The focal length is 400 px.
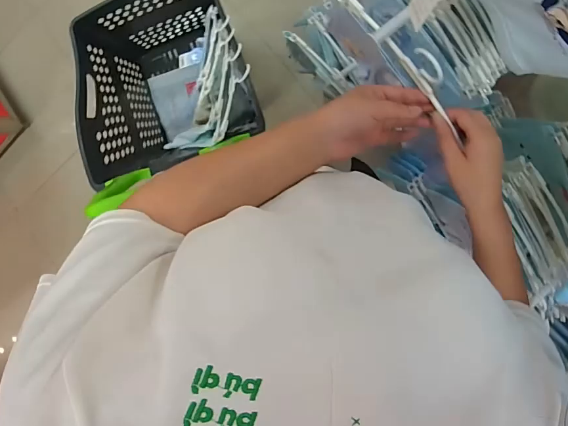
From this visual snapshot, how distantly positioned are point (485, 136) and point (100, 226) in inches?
15.60

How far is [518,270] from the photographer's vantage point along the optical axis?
0.399 meters

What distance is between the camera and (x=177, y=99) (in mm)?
1328

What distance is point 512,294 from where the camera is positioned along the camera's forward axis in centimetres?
39.5

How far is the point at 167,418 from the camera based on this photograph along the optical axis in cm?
16.6

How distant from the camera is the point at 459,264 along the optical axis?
24.6 cm

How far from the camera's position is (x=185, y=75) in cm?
133.9

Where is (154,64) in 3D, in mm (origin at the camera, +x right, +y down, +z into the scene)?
(-439, -517, 1278)

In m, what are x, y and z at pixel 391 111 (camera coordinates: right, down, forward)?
(0.112, -0.101, 0.396)

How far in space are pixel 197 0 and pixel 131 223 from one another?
0.937 metres

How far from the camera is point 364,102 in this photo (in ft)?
1.319

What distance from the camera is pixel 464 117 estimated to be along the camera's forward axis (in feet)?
1.312

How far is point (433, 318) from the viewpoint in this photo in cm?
21.1

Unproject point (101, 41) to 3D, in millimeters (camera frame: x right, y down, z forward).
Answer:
(-489, -474, 951)
